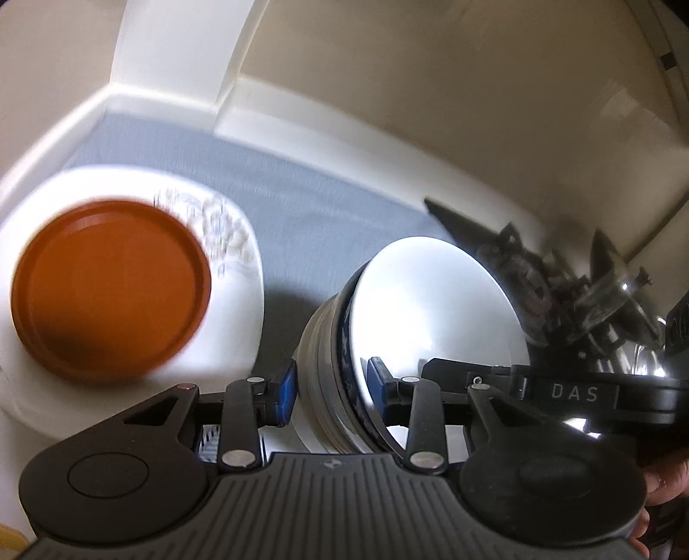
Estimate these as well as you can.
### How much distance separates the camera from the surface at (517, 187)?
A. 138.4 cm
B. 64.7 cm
B

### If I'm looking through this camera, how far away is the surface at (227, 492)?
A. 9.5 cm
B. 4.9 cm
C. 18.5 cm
B

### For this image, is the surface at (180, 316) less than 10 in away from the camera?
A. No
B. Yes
B

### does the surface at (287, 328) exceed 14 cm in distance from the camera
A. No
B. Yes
B

